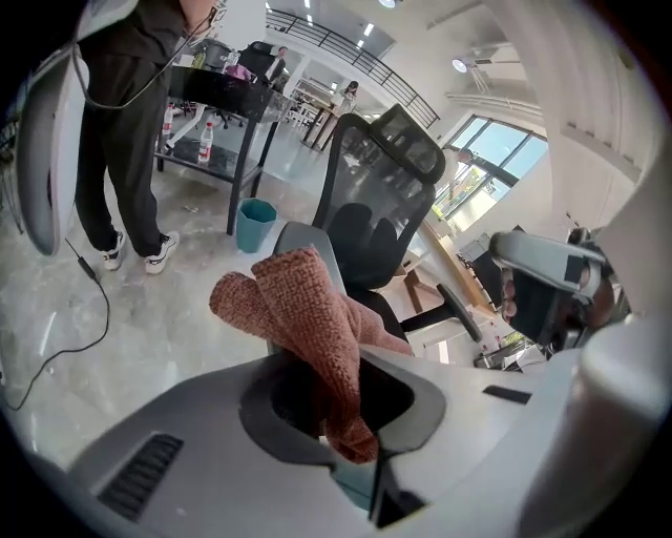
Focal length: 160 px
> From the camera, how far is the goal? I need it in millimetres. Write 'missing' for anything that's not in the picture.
missing
> What's the range from the camera to the teal bin? I need it in millimetres. Write 'missing' for anything that's not in the picture.
796 mm
> Estimate the distance from the camera to the point at [252, 209]. I need it in millimetres.
898 mm
> Tell me: the point at [481, 243] or the point at [290, 198], which is nearer the camera?
the point at [290, 198]
